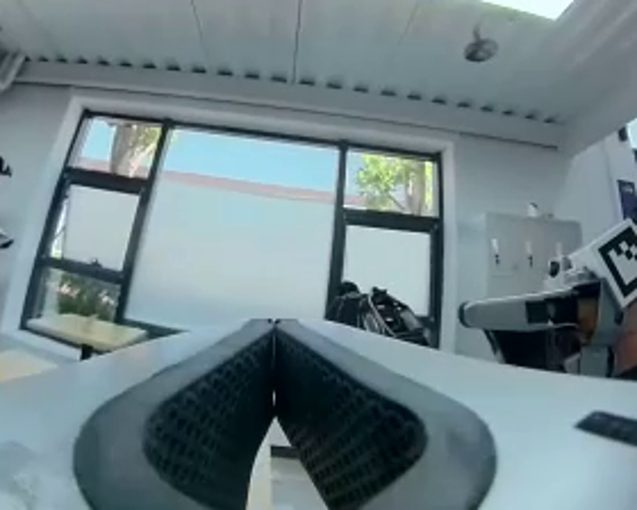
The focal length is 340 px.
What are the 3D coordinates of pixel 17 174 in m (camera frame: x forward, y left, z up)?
(2.401, 2.745, 0.573)

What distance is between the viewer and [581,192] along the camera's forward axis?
9.916ft

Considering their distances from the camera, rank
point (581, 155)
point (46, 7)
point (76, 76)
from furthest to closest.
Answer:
point (581, 155) > point (76, 76) > point (46, 7)

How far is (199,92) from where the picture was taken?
2.578 m

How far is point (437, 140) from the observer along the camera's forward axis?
9.759 feet

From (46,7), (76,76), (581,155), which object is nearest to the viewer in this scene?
(46,7)

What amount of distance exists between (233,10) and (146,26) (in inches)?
29.65

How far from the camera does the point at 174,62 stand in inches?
95.64

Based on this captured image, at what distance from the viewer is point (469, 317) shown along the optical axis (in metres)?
0.324

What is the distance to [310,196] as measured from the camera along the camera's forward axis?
306.9cm

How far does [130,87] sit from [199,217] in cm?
134.1

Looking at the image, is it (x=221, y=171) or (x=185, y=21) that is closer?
(x=185, y=21)

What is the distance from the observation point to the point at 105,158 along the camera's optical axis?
2838mm

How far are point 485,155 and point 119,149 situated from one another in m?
3.503

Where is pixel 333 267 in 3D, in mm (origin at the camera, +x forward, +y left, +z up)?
(2999, -126, -108)

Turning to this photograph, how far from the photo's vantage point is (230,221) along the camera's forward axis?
295.2 cm

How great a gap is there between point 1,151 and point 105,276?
1636 millimetres

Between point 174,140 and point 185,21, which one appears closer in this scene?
point 185,21

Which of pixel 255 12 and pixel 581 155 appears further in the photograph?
pixel 581 155

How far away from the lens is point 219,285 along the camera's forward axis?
289.0cm

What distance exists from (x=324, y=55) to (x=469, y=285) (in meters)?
2.053

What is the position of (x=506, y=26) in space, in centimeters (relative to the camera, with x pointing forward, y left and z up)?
(182.4, -130.2, 140.0)

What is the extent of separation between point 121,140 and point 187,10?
5.238 ft
